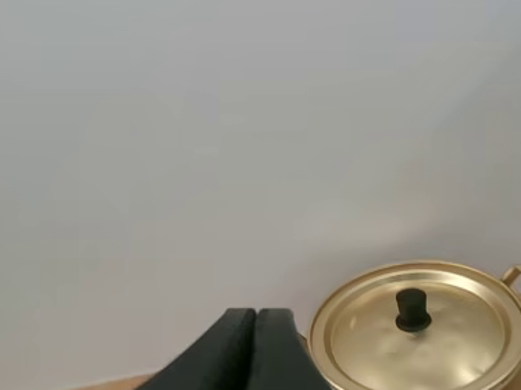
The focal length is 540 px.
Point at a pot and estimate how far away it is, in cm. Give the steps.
Position in the image: (423, 343)
Edge pixels: (327, 299), (515, 376)
Size in pixels = sqrt((515 - 327)**2 + (376 - 299)**2) = 203 px
Real size ~ 16.4 cm
Depth = focal length * real size / size in pixels = 540 * 16.4 / 203 = 43.6 cm
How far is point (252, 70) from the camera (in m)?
0.422
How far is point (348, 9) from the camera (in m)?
0.410
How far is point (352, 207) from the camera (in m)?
0.486
